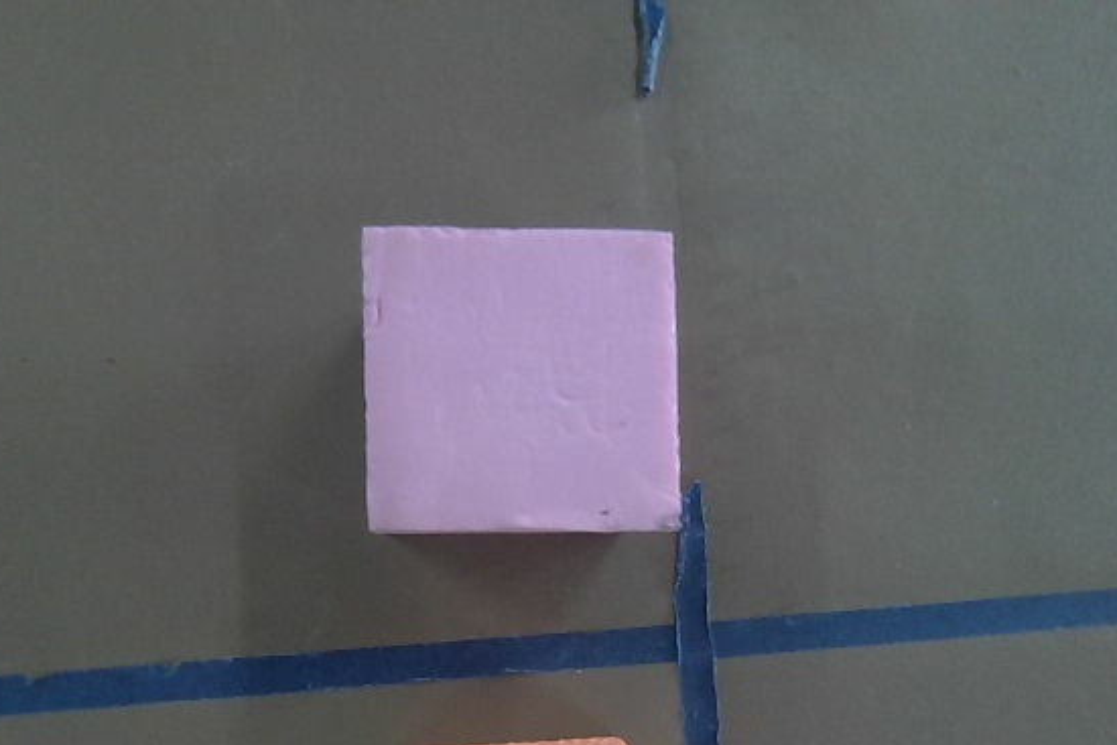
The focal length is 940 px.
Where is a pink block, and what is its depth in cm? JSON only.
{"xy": [518, 346], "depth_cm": 18.6}
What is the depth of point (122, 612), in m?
0.23
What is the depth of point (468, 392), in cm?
18.5
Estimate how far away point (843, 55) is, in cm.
25.9
